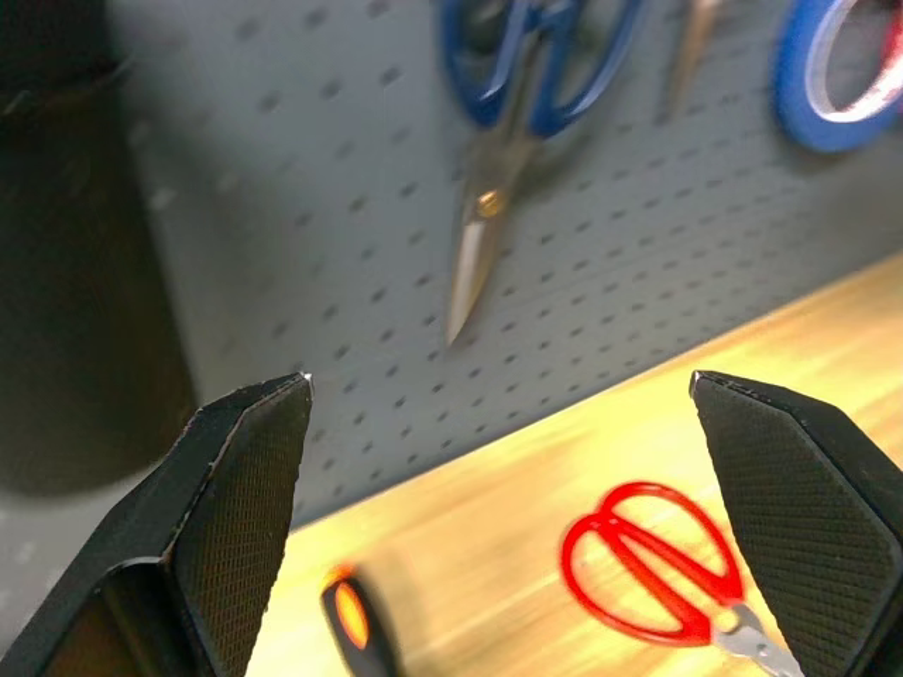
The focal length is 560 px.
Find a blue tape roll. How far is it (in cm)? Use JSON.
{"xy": [823, 127], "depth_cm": 32.6}
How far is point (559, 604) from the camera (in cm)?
27.9
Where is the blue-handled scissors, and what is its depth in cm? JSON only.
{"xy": [484, 193], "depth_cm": 25.5}
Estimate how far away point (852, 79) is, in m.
0.32
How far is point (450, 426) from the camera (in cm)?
35.6
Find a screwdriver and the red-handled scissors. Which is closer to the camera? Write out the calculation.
Screwdriver: at (361, 638), depth ≈ 26.5 cm
Red-handled scissors: at (618, 543), depth ≈ 29.7 cm
Depths: 26.5 < 29.7
Closer to the camera: screwdriver
